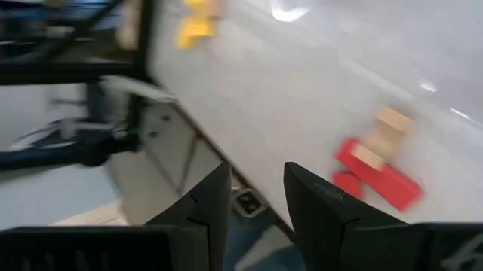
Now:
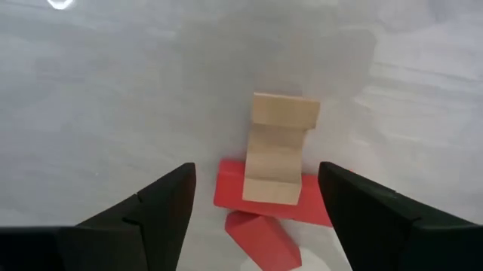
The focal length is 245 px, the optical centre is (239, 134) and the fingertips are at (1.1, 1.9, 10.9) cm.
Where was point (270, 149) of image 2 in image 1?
[379, 136]
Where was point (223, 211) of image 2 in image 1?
[334, 164]
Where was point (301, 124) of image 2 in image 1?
[401, 128]
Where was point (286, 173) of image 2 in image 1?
[381, 151]
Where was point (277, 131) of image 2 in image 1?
[387, 130]
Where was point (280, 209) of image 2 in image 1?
[367, 171]
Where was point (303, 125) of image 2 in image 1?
[402, 129]
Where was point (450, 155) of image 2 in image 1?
out of view
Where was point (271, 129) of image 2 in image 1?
[386, 125]
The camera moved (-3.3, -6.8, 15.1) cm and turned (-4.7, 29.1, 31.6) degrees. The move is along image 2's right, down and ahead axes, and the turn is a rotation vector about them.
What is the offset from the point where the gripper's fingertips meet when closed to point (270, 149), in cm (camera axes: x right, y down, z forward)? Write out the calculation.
Same point in image 1: (379, 136)
Lens distortion: small
With the camera's turn undone = (379, 136) rotated by (4.7, -29.1, -31.6) degrees = (226, 84)
Parallax in y = 84 − 149 = -65 px
Pixels from centre = 84 − 134 = -50 px
Depth = (focal length × move down − pixels from centre × move ahead) / parallax = (245 × (-6.8) − (-50) × 15.1) / (-65) = (-1666 − (-755)) / (-65) = -911 / (-65) = 14.0 cm
Right of the camera = (x − centre x) × depth / focal length = (270 − 239) × 14.0 / 245 = 1.8 cm
Down from the camera = (y − centre y) × depth / focal length = (149 − 134) × 14.0 / 245 = 0.9 cm
Offset = (right, down, depth) − fingertips = (1.8, 0.9, 14.0) − (1.1, 1.9, 10.9) = (0.7, -1.0, 3.1) cm
Between the fingers? no
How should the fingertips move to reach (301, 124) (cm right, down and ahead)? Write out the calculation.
Same point in image 1: (401, 128)
Lens distortion: small
With the camera's turn undone = (401, 128) rotated by (4.7, -29.1, -31.6) degrees = (237, 69)
Parallax in x = 237 − 301 = -64 px
Pixels from centre = 237 − 239 = -2 px
Depth = (focal length × move right − pixels from centre × move ahead) / parallax = (245 × (-3.3) − (-2) × 15.1) / (-64) = (-808.5 − (-30.2)) / (-64) = -778.3 / (-64) = 12.2 cm
Right of the camera = (x − centre x) × depth / focal length = (301 − 239) × 12.2 / 245 = 3.1 cm
Down from the camera = (y − centre y) × depth / focal length = (124 − 134) × 12.2 / 245 = -0.5 cm
Offset = (right, down, depth) − fingertips = (3.1, -0.5, 12.2) − (1.1, 1.9, 10.9) = (2.0, -2.4, 1.3) cm
Between the fingers? no
